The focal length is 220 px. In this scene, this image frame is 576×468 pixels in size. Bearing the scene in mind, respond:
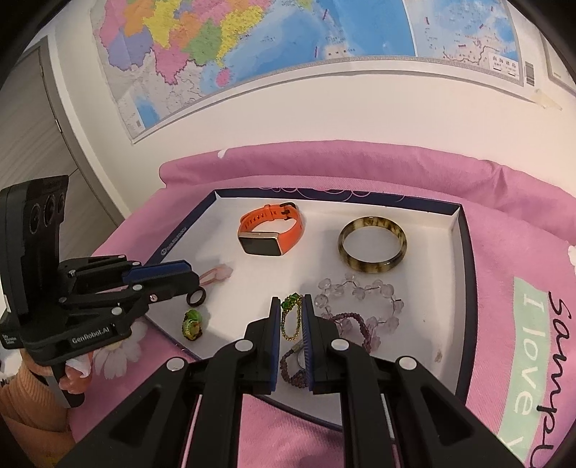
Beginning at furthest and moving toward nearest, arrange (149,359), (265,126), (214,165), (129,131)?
(129,131), (214,165), (265,126), (149,359)

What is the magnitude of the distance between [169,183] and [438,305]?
604 millimetres

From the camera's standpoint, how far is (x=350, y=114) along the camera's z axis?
0.232 m

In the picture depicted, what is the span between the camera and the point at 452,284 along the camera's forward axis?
137mm

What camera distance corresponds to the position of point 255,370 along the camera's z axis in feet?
0.230

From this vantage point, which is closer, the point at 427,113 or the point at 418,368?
the point at 418,368

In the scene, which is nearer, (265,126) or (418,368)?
(418,368)

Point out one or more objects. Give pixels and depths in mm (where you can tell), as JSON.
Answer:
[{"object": "orange watch", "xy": [270, 230]}, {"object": "black ring", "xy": [197, 298]}, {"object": "green-and-gold chain pendant", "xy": [292, 317]}, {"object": "green-yellow ring", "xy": [193, 324]}, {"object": "white floor", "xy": [432, 276], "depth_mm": 149}, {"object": "brown bangle", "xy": [373, 248]}]

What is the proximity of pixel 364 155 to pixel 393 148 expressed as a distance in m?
0.038

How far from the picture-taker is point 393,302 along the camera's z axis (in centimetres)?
14.4

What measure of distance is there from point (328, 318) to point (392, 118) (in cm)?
23.3

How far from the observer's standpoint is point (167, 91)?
0.321 metres

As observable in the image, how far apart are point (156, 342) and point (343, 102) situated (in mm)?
342

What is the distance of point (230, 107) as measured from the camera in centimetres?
30.2

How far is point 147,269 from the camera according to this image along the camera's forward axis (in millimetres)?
149

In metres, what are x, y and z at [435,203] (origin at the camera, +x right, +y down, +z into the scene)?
(0.131, -0.041, 0.164)

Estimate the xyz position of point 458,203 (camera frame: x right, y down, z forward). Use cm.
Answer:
(15.0, -4.0, 15.1)

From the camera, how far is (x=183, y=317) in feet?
0.609
